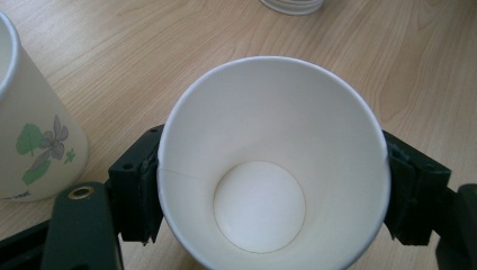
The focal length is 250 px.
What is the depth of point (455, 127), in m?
0.19
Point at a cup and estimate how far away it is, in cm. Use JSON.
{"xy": [273, 178], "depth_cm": 12.8}
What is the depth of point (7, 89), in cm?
7.7
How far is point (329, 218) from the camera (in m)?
0.09
